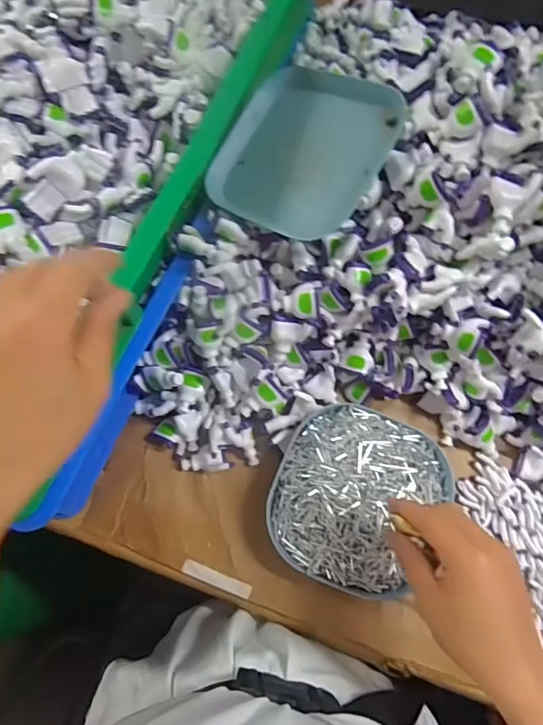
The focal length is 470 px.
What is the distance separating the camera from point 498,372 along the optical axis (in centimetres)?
42.4

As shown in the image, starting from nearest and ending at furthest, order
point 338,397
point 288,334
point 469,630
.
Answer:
point 469,630, point 288,334, point 338,397

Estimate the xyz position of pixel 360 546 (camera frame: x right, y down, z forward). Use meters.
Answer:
(0.072, 0.150, 0.386)

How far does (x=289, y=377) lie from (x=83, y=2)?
1.095ft

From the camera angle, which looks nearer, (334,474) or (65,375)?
(65,375)

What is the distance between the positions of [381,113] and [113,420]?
0.333m

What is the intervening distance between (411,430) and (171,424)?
21.0 centimetres

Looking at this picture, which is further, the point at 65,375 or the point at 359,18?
the point at 359,18

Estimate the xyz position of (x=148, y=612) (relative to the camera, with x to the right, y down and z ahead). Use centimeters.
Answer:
(-12.9, 26.2, 49.7)

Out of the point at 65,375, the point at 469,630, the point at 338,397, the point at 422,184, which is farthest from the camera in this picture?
the point at 338,397

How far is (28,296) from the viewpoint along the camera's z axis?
197 millimetres

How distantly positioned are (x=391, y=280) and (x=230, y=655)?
0.308 metres

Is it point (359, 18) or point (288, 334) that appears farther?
point (359, 18)

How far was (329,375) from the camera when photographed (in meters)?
0.428

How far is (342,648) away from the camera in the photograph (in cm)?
39.5

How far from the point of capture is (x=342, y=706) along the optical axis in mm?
331

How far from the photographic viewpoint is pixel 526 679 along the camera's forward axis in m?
0.270

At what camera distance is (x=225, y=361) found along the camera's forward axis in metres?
0.399

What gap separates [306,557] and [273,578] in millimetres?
44

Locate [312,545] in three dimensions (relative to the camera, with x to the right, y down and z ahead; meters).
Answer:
(0.033, 0.147, 0.382)

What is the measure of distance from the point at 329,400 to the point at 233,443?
0.318ft

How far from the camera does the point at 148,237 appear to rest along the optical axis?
0.321 metres

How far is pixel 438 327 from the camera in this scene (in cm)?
39.0
